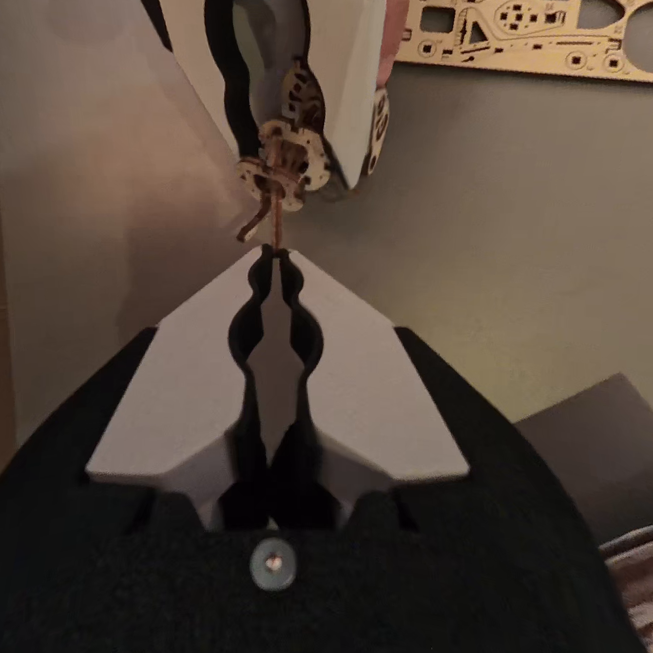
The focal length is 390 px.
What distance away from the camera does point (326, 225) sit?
0.210 metres

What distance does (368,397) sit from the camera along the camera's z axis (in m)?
0.080

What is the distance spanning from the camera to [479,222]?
0.686 ft

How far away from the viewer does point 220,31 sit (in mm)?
132

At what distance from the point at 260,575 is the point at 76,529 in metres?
0.028

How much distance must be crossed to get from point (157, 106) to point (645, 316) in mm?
277

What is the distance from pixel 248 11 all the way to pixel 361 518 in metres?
0.240

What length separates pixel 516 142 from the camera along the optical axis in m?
0.206

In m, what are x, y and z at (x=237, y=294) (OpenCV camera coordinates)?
(-0.025, -0.010, 0.105)

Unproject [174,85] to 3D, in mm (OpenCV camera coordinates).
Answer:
(-88, -139, 204)

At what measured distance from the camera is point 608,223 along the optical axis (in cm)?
20.9

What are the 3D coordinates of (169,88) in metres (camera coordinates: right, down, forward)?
(-0.091, -0.137, 0.204)

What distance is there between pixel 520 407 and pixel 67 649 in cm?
21.2

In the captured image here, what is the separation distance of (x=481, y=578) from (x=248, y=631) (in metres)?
0.029

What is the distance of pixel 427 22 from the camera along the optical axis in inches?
7.89

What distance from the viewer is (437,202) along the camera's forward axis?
209 mm

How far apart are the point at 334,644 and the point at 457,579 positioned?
17 mm

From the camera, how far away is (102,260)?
0.212 meters
